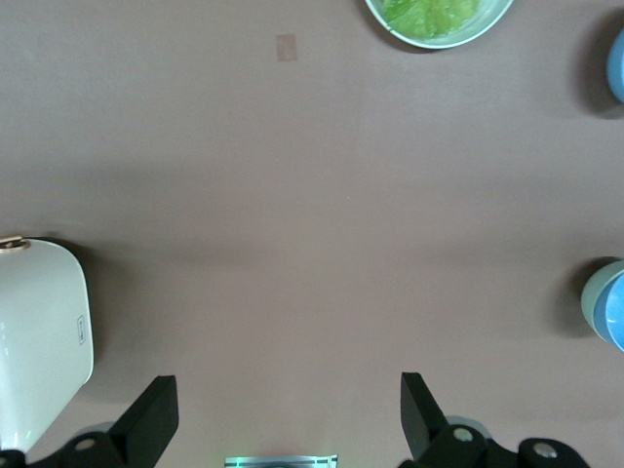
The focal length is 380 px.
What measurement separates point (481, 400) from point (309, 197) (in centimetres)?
45.7

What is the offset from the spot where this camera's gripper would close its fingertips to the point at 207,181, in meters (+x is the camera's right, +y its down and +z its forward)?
(-0.130, -0.136, 0.328)

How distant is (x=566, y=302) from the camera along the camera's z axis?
59.0cm

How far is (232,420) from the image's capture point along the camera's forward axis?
61.2cm

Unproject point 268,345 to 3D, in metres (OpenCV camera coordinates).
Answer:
(-0.071, 0.163, 0.574)

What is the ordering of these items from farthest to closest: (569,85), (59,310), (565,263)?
(565,263)
(569,85)
(59,310)

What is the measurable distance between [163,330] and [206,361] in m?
0.080

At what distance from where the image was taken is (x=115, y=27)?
432mm

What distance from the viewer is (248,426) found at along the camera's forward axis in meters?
0.618

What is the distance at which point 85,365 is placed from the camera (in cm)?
52.2

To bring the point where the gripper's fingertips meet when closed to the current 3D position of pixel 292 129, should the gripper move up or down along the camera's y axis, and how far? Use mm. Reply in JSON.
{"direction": "up", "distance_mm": 201}

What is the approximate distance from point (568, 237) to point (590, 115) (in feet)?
0.564

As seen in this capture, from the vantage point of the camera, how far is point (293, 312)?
1.837ft

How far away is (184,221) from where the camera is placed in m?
0.507

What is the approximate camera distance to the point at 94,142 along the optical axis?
467mm

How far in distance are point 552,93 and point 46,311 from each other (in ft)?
2.234

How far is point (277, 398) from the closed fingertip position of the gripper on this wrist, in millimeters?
484

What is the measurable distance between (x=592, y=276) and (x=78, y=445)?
0.668m

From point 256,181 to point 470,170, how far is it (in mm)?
289

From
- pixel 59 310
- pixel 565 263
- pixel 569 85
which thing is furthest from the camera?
pixel 565 263

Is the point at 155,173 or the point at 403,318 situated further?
the point at 403,318

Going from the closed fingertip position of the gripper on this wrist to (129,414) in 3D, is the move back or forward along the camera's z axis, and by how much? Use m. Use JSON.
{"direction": "back", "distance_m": 0.046}

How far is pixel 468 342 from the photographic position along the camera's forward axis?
599 millimetres

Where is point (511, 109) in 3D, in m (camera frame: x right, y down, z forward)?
(0.258, -0.169, 0.493)

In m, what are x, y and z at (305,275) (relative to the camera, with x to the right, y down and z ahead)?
(-0.013, 0.053, 0.543)

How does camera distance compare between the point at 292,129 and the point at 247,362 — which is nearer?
the point at 292,129
